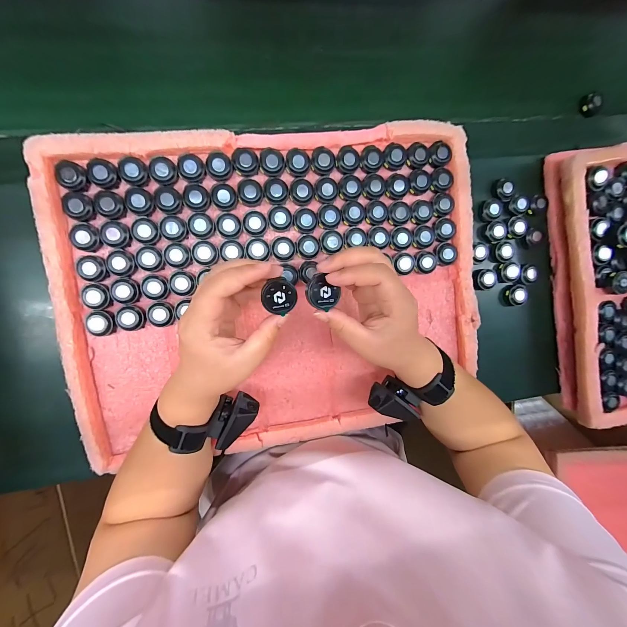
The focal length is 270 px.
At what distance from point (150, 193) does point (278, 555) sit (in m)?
0.37

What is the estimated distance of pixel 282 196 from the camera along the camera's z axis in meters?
0.32

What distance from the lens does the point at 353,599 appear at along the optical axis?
0.641 ft

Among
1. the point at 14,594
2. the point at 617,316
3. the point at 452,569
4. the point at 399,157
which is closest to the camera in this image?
the point at 452,569

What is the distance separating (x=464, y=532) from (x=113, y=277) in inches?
16.47

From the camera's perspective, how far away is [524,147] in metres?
0.39

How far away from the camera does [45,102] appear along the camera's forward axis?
36.6 cm

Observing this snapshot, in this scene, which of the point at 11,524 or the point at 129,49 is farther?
the point at 11,524

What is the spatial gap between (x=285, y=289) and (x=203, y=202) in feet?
0.57

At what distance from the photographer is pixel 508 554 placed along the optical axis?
0.20 metres

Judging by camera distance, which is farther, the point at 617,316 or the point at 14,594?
the point at 14,594

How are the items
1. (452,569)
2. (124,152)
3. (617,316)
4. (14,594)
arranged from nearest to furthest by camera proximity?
(452,569)
(124,152)
(617,316)
(14,594)

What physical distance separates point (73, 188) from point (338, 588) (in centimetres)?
44.8

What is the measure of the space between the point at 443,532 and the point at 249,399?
210 mm

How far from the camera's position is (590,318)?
1.201 feet

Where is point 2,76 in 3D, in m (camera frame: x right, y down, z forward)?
(-0.409, -0.310, 0.354)

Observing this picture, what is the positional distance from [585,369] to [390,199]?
0.36 metres

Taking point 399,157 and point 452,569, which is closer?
point 452,569

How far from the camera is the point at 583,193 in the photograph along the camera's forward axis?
1.144 ft

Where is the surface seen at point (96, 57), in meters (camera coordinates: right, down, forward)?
(-0.310, -0.365, 0.385)

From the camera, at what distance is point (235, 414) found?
28.2cm

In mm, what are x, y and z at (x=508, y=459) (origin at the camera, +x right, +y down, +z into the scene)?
(219, 164, 302)

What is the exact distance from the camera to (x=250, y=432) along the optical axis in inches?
13.58
